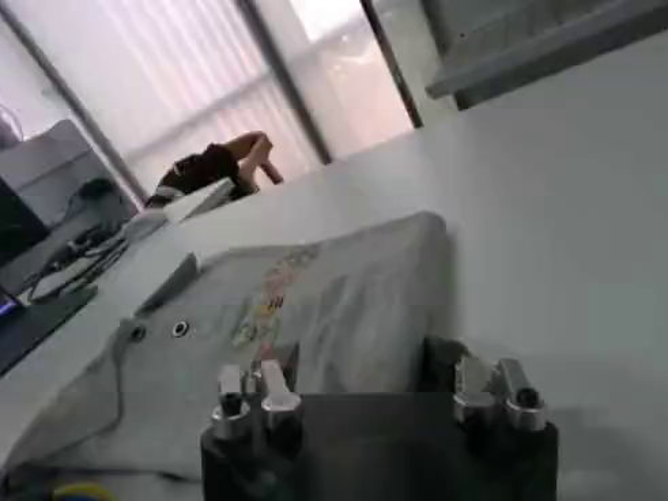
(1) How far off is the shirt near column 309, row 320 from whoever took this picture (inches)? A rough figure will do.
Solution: 11 inches.
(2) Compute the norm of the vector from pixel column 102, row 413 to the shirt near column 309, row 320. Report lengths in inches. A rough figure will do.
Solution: 6 inches.
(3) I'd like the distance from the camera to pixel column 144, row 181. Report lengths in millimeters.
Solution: 2596 millimeters.
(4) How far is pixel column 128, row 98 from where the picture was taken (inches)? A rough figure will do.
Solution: 90 inches.
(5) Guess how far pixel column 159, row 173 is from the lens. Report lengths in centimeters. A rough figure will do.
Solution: 250 centimeters.
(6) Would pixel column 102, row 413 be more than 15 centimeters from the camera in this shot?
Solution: Yes.
